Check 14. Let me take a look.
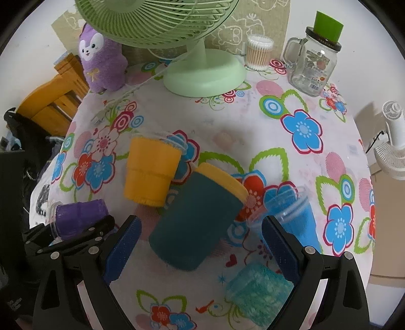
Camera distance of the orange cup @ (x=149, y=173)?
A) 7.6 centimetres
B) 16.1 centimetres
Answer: B)
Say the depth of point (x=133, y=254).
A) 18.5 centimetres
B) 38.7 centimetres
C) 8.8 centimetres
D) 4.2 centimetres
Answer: A)
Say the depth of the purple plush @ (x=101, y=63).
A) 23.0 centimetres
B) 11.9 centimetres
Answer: A)
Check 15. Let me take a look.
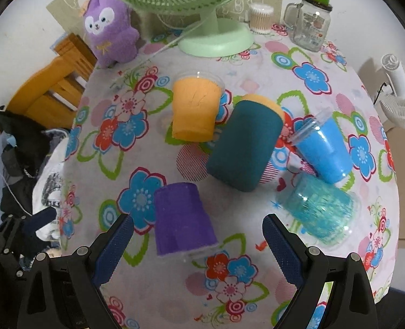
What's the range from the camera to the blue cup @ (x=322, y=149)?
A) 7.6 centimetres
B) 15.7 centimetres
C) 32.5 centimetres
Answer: B)
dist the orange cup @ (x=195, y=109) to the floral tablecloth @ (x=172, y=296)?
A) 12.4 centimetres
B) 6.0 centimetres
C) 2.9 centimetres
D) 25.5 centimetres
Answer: D)
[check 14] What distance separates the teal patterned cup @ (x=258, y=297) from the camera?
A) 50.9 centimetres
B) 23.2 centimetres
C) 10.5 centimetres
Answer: C)
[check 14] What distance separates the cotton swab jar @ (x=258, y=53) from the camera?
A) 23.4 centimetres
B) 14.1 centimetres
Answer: A)
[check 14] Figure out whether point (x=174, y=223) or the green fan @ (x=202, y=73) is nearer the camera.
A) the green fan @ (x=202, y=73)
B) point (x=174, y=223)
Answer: B)
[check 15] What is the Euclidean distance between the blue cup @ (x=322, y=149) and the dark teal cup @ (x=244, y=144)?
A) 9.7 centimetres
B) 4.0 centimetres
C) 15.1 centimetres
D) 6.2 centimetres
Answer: A)
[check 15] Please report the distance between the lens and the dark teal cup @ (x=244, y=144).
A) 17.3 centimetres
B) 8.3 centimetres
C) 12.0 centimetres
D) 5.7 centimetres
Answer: A)
